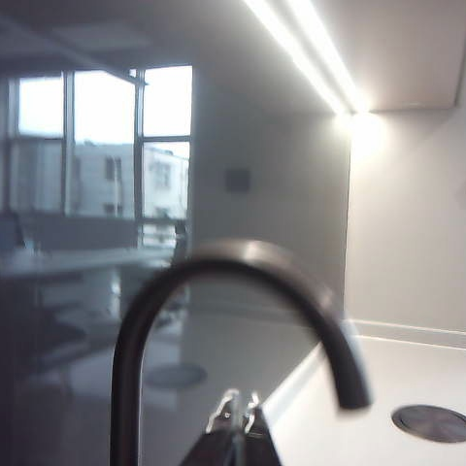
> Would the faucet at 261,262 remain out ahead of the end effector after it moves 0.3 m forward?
no
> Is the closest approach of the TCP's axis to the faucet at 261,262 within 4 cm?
no
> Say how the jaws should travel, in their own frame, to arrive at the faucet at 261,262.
left: 0.008 m, then down: 0.070 m, then forward: 0.169 m
